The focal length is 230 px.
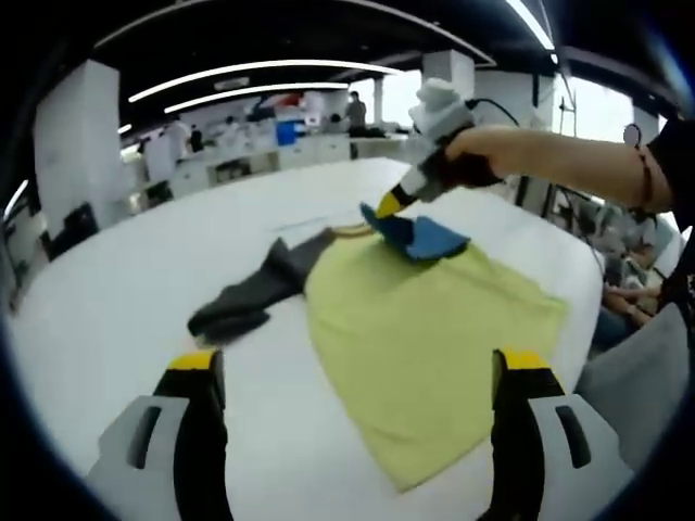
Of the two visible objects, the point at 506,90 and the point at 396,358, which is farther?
the point at 506,90

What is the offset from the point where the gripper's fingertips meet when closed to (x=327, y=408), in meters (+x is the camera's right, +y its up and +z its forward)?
(-0.024, -0.091, 0.053)

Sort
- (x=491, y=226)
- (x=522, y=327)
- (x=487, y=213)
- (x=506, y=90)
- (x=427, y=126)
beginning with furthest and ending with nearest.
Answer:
(x=506, y=90) → (x=487, y=213) → (x=491, y=226) → (x=522, y=327) → (x=427, y=126)

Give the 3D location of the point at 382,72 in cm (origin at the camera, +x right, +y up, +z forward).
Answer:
(68.0, 467.4, 452.1)

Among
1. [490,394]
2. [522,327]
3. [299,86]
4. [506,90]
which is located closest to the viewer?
[490,394]

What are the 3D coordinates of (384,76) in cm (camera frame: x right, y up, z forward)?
(75.6, 468.6, 470.8)

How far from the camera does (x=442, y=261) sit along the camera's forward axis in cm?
37.1

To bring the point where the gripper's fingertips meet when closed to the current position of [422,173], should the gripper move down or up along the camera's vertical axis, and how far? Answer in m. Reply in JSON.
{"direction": "up", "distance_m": 0.143}

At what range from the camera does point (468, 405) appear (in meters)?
0.168

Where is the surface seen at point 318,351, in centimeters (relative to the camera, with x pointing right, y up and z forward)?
(-4.1, -10.4, 23.3)

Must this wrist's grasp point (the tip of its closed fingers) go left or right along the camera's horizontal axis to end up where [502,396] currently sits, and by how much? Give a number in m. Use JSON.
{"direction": "right", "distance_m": 0.061}

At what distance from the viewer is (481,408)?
16.2cm

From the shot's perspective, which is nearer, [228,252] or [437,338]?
[437,338]

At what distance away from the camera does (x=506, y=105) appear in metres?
3.172

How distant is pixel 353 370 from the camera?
0.699 feet

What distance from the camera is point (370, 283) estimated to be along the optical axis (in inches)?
12.72

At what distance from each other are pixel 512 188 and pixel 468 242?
185.0cm

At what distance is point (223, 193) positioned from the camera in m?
0.757

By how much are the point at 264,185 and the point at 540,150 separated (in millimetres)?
852

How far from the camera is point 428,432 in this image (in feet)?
0.496

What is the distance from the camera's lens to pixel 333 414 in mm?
173

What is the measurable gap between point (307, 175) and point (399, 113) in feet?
16.967

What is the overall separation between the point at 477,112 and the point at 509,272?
514.6 cm

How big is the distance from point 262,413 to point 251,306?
0.462ft

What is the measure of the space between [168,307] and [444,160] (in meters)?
0.439

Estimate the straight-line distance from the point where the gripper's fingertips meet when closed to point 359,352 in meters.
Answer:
0.119

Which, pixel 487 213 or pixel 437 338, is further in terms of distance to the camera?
pixel 487 213
